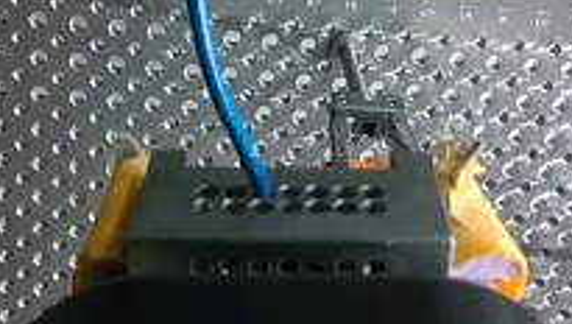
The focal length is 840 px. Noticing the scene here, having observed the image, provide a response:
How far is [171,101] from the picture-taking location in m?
0.48

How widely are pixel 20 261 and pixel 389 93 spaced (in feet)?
0.80

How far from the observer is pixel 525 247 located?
51.2 centimetres

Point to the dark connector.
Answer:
[286, 230]

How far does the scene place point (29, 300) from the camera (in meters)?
0.53

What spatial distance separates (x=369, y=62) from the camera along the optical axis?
466 mm

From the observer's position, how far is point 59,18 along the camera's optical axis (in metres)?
0.46

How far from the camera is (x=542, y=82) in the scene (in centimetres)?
47.0

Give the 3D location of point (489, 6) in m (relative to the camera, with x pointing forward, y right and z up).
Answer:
(0.454, 0.110, 0.084)

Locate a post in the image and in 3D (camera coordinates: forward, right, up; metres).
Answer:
(347,74), at (0.453, 0.033, 0.048)

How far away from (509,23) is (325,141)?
0.12 m

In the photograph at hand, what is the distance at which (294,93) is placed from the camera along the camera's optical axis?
18.67 inches

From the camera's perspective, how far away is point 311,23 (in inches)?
18.09

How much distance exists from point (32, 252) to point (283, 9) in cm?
21.3

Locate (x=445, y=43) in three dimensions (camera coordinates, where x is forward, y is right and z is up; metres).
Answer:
(0.462, 0.088, 0.066)

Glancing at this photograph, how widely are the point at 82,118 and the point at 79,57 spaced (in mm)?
35
